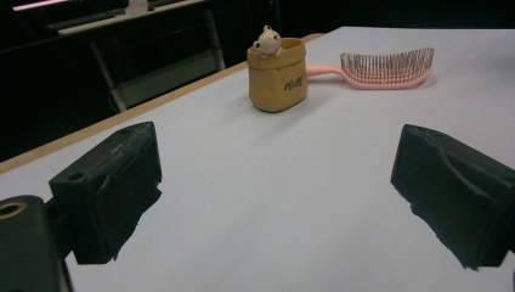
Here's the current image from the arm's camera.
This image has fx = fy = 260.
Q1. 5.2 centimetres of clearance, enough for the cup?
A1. no

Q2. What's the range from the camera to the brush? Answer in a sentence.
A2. The range from the camera to the brush is 37.3 centimetres.

